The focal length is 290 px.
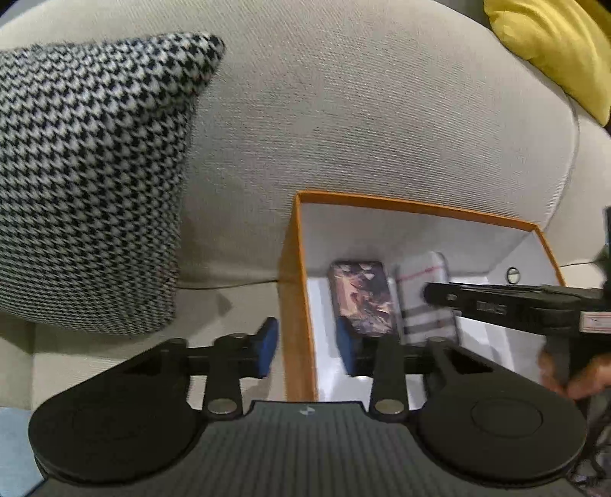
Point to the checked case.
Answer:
(412, 288)

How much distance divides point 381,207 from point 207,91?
0.17 metres

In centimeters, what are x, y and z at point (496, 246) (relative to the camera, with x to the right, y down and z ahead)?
(22.8, -0.9, 28.6)

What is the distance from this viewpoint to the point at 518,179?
0.838ft

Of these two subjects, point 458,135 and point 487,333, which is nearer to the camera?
point 458,135

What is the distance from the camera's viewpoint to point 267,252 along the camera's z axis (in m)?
0.26

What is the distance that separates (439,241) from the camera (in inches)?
10.72

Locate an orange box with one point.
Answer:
(292,298)

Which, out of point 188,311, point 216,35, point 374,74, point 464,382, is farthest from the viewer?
point 188,311

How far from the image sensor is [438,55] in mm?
178

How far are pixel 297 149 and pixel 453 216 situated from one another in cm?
16.2

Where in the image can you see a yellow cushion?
(558,50)

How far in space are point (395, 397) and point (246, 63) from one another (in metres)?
0.20

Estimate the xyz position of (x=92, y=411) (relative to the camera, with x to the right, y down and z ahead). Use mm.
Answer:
(-49, 36, 44)

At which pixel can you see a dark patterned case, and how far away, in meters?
(361,298), 0.276 meters

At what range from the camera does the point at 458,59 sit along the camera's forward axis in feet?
0.60

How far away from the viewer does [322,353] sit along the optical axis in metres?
0.26

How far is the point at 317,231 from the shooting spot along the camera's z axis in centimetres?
25.0

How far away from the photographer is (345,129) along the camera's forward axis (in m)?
0.20

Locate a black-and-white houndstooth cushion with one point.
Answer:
[92,172]

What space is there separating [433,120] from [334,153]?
3.65 inches

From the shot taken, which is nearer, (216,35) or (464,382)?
(464,382)
